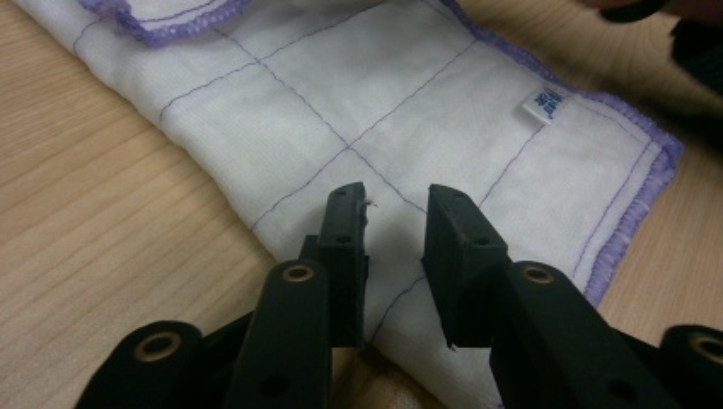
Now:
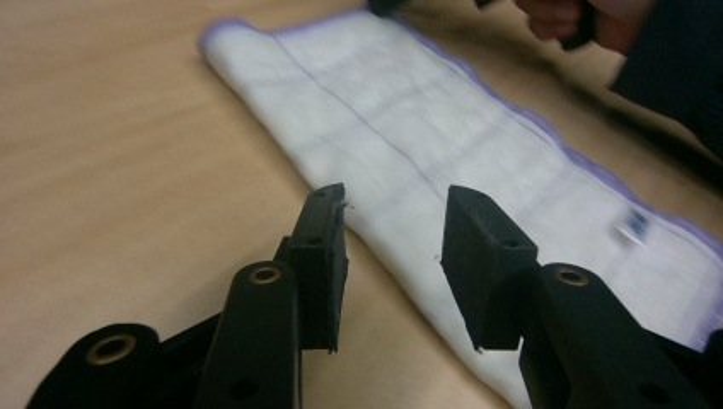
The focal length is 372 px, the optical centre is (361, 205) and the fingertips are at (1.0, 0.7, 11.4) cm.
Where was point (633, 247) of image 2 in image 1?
[540, 127]
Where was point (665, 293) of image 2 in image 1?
[579, 181]
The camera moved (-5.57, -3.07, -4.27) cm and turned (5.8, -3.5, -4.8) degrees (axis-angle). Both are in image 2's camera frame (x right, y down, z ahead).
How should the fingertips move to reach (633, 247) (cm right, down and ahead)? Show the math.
In image 1: (540, 127)
Lens distortion: small
With the camera's turn undone = (540, 127) rotated by (-5.8, 3.5, 4.8) degrees = (571, 180)
Parallax in y = 180 - 247 = -67 px
Pixels from centre = 180 - 205 = -25 px
Depth = (focal length * move down - pixels from centre * move ahead) / parallax = (372 * (-3.07) - (-25) * (-4.27)) / (-67) = (-1142.04 - 106.75) / (-67) = -1248.79 / (-67) = 18.6 cm
Right of the camera: about 13.7 cm
Down from the camera: about 2.2 cm
From the fingertips = (right, down, depth) - fingertips = (13.7, 2.2, 18.6) - (1.0, 0.7, 11.4) = (12.7, 1.5, 7.2) cm
Is that point where the fingertips would close? no
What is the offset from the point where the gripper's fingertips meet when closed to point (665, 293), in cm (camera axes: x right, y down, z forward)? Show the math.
In image 1: (579, 181)
Lens distortion: small
With the camera's turn undone = (579, 181) rotated by (-5.8, 3.5, 4.8) degrees = (611, 239)
Parallax in x = 611 - 665 = -54 px
Pixels from centre = 611 - 361 = 250 px
Depth = (focal length * move right - pixels from centre * move ahead) / parallax = (372 * (-5.57) - 250 * (-4.27)) / (-54) = (-2072.04 - (-1067.5)) / (-54) = -1004.54 / (-54) = 18.6 cm
Right of the camera: about 15.4 cm
Down from the camera: about 4.5 cm
From the fingertips = (right, down, depth) - fingertips = (15.4, 4.5, 18.6) - (1.0, 0.7, 11.4) = (14.4, 3.8, 7.2) cm
Is that point where the fingertips would close? no
